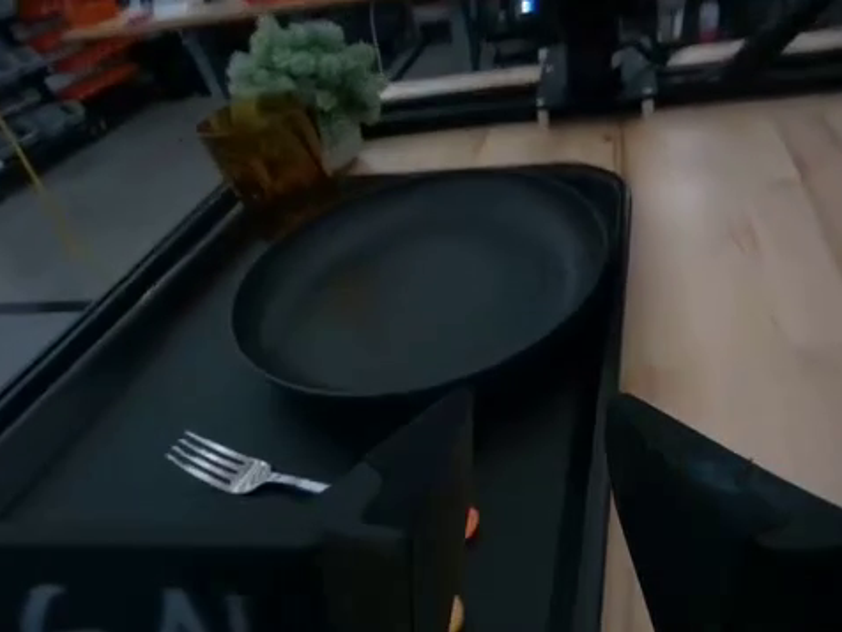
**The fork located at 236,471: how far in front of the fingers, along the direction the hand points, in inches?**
About 6.6in along the axis.

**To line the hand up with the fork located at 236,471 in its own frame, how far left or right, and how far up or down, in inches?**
Go 6.0in to the left and 5.0in down.

